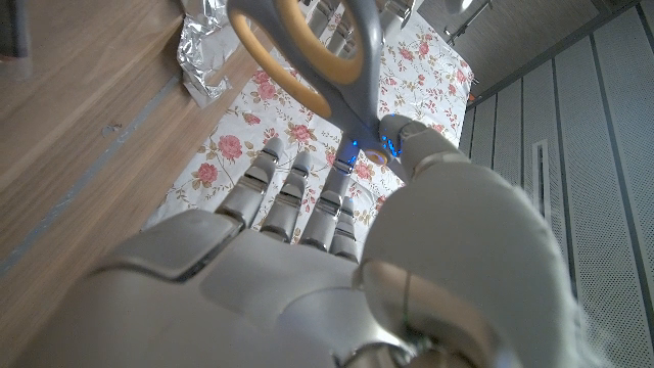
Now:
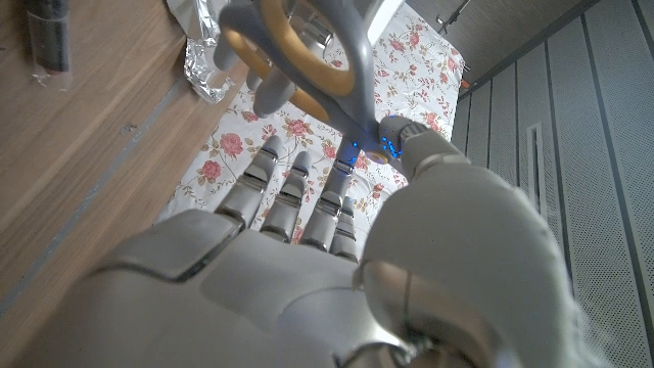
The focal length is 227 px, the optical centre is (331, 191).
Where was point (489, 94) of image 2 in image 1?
[494, 108]
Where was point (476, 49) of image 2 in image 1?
[483, 63]
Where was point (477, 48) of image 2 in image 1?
[484, 62]
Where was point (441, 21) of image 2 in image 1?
[449, 33]
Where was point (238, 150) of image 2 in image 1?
[237, 154]
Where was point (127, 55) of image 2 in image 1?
[111, 45]
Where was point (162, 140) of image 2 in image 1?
[154, 141]
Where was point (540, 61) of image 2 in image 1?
[547, 79]
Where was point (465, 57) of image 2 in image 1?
[473, 70]
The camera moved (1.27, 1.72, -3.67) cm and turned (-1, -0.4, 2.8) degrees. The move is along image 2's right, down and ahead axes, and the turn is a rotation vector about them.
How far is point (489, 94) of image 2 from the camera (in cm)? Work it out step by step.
In image 1: (494, 108)
Lens distortion: small, but non-square pixels can throw off triangulation
Depth ≈ 190.6 cm
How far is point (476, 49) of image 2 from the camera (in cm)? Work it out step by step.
In image 1: (483, 63)
Lens distortion: small, but non-square pixels can throw off triangulation
Depth ≈ 187.3 cm
